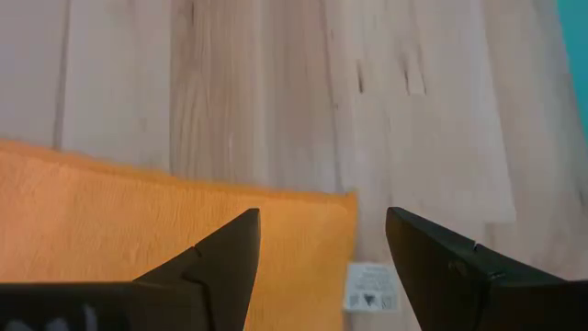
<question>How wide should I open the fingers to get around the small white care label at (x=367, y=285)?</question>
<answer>26 mm</answer>
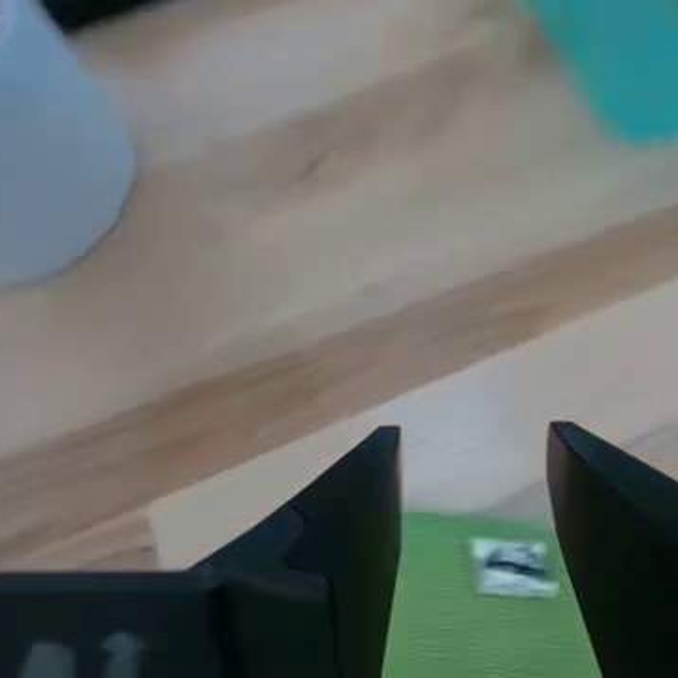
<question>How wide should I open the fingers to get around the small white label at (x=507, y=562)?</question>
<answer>15 mm</answer>
